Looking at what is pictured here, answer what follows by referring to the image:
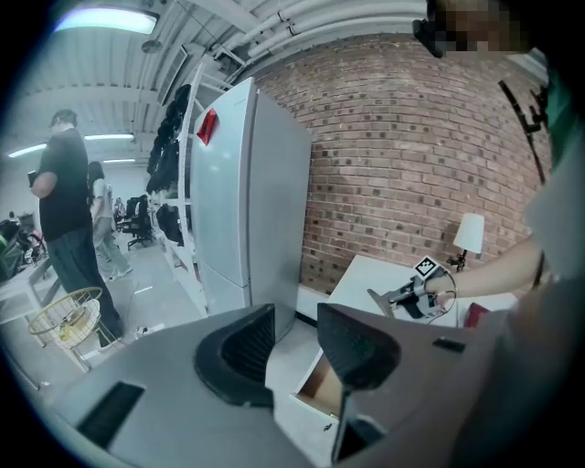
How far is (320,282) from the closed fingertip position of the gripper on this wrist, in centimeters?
101.7

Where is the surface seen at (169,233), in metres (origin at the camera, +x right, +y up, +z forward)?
(-0.787, 0.009, 0.691)

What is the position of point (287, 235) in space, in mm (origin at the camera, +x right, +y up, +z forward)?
(-41, -2, 793)

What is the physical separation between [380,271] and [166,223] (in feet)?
4.223

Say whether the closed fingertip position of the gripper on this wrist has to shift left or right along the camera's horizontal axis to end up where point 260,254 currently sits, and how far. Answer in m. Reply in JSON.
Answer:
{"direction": "left", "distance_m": 0.168}

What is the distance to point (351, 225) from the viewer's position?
0.849 m

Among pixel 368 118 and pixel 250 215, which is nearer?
pixel 250 215

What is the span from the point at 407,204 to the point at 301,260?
83.7 centimetres

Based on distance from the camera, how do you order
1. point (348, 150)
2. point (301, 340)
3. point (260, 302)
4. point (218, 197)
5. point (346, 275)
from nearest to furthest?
1. point (218, 197)
2. point (346, 275)
3. point (260, 302)
4. point (348, 150)
5. point (301, 340)

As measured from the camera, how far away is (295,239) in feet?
2.916

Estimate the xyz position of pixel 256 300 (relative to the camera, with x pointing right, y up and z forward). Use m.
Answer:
(-0.197, -0.337, 0.658)

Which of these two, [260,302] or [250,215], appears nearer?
[250,215]

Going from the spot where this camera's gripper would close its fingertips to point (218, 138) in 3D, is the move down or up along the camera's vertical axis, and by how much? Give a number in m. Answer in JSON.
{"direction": "up", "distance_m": 0.458}

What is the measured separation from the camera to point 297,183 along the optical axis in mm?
773

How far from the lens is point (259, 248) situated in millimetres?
611

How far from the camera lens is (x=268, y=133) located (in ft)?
1.634

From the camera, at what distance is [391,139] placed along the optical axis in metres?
0.608

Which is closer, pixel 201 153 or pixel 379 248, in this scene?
pixel 201 153

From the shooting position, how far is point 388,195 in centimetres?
69.7

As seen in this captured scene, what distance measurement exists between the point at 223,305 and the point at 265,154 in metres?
0.843

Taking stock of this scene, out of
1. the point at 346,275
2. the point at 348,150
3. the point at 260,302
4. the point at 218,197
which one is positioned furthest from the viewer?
the point at 348,150

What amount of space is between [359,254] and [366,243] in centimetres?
8.9

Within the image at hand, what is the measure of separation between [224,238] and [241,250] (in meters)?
0.105

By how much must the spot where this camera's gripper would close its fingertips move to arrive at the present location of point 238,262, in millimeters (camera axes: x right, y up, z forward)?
(-236, -59, 417)

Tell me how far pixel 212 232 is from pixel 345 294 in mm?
639

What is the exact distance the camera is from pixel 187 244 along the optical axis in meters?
0.761

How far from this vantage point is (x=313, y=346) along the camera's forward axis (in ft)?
2.953
